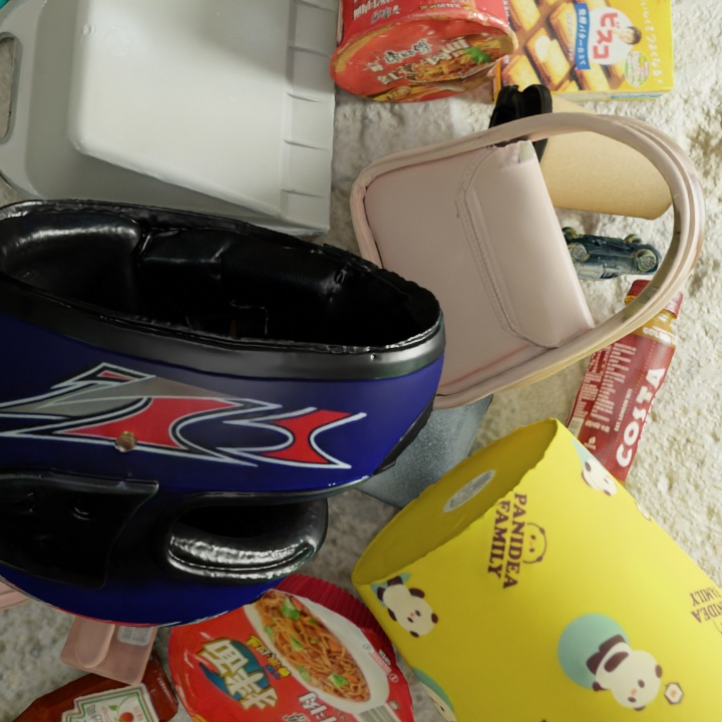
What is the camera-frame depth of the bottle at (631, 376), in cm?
72.2
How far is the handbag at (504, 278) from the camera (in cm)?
64.3
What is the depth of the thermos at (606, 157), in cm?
71.0
